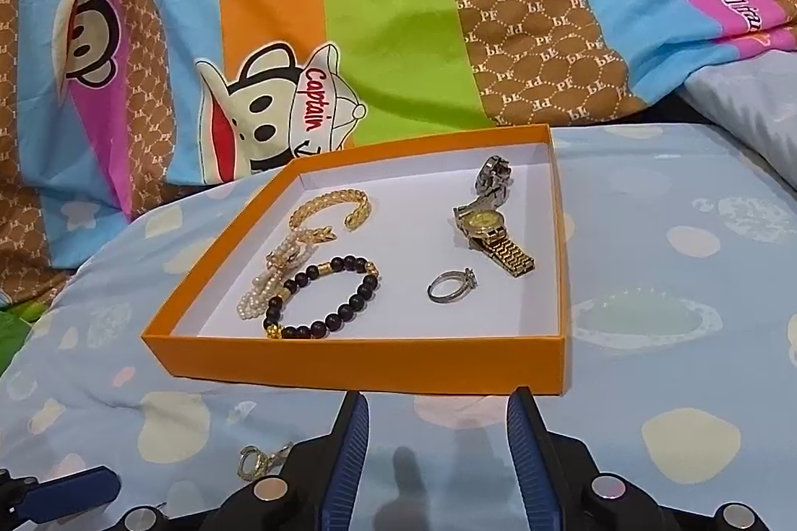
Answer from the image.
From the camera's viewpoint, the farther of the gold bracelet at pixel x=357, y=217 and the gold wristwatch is the gold bracelet.
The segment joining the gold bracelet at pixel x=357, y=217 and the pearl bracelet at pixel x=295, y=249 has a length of 4.9 cm.
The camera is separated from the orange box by 21.2 cm.
